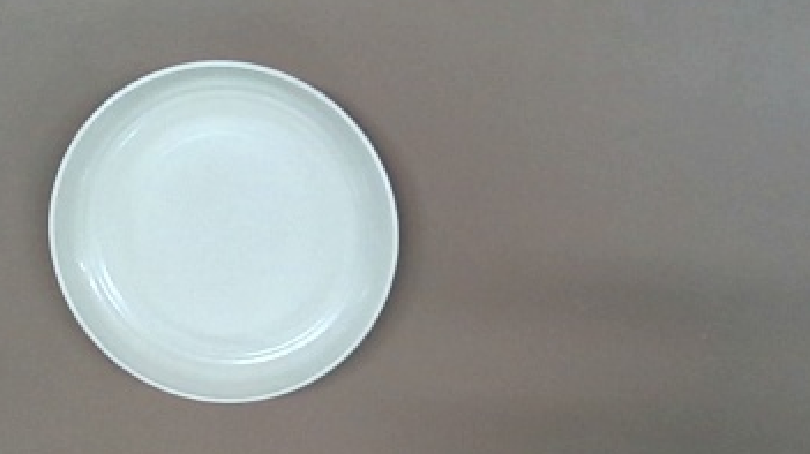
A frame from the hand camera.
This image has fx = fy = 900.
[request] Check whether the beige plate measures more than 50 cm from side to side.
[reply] No
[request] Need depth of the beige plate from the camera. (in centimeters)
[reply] 52.9
